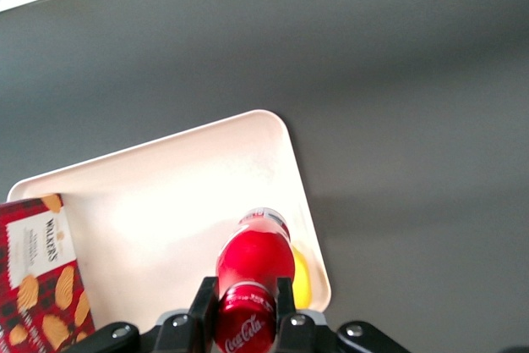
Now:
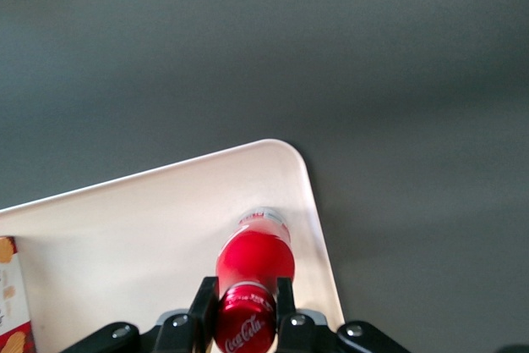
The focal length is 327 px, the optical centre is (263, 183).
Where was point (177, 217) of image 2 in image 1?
[187, 175]
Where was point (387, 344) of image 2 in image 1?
on the gripper
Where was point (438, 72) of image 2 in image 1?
[396, 50]
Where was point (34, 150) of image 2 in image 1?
[72, 124]
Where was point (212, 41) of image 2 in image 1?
[211, 31]
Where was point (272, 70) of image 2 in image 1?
[260, 53]
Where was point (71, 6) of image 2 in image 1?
[97, 5]
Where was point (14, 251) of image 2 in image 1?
[61, 205]
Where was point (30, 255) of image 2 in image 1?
[73, 207]
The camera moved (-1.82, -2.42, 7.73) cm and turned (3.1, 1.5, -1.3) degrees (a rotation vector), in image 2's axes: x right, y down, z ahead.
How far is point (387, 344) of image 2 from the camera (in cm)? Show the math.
Match in image 1: it moves with the camera, so can't triangulate
Depth ≈ 9.4 cm
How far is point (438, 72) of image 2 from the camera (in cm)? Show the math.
Match in image 1: (396, 50)
Lens distortion: small
With the camera's turn undone = (396, 50) rotated by (-3.1, -1.5, 1.3) degrees = (386, 74)
Disparity in x = 386 - 438 = -52 px
Pixels from centre = 386 - 263 = 123 px
Depth = (focal length × move right - pixels from centre × move ahead) / disparity = (327 × (-1.82) - 123 × 7.73) / (-52) = (-595.14 - 950.79) / (-52) = -1545.93 / (-52) = 29.7 cm
